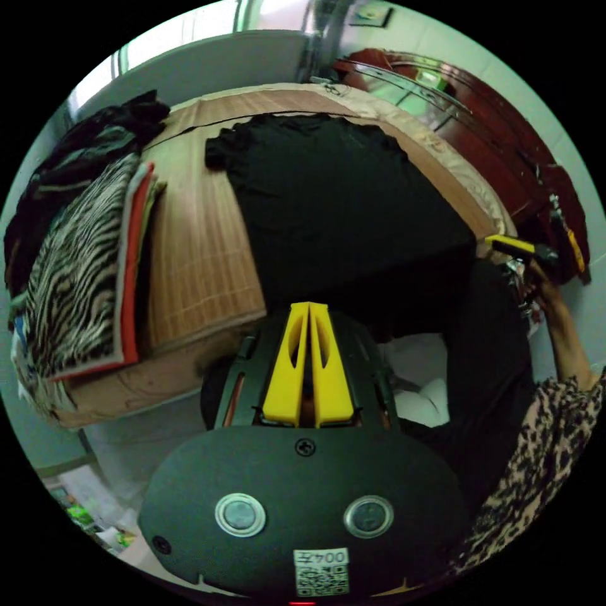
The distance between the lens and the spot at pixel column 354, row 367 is 7.8 centimetres.
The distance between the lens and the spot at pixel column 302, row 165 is 33.2 centimetres.
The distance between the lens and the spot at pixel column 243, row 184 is 29.7 centimetres.
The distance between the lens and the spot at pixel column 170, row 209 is 27.1 centimetres.
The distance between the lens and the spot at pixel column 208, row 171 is 30.7 centimetres.
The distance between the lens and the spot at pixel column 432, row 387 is 39.9 centimetres.
